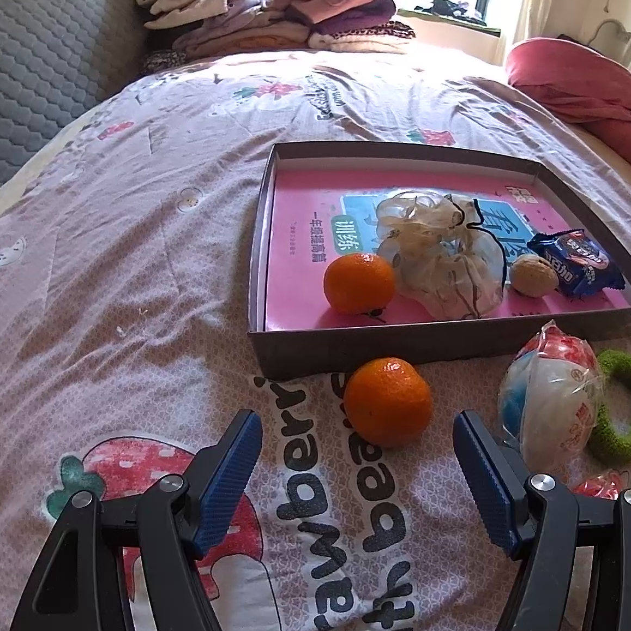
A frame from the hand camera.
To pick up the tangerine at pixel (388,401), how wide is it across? Roughly 3.6 cm.
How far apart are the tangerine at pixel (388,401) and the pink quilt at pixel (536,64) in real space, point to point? Roughly 96.2 cm.
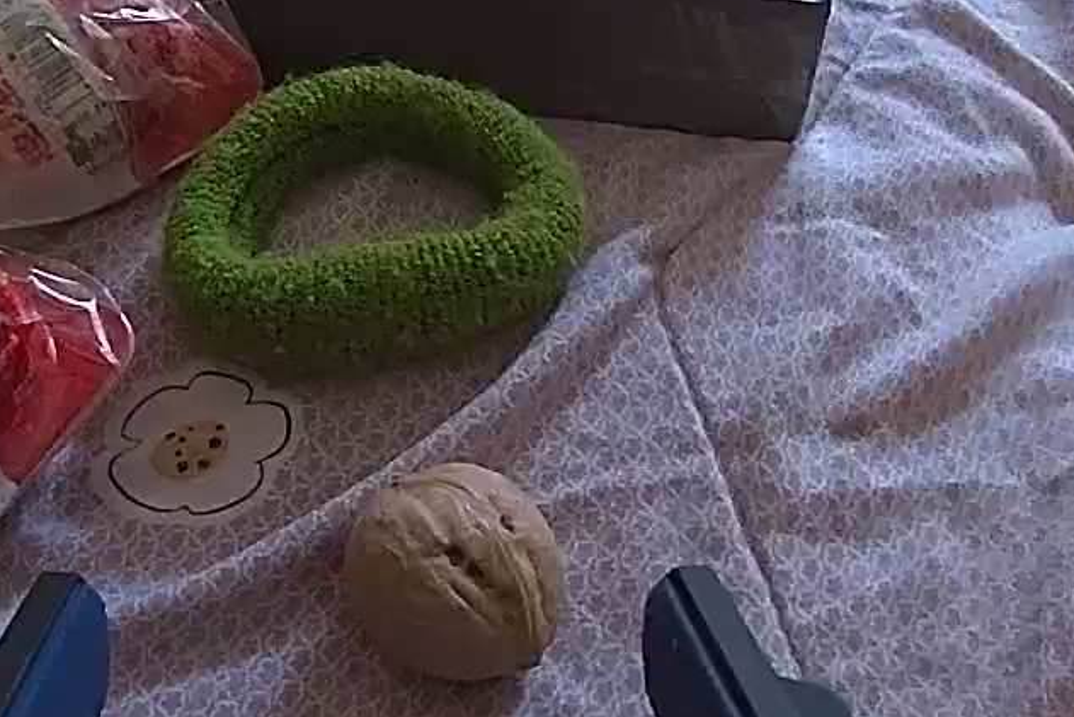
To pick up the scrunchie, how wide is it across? Roughly 7.9 cm.
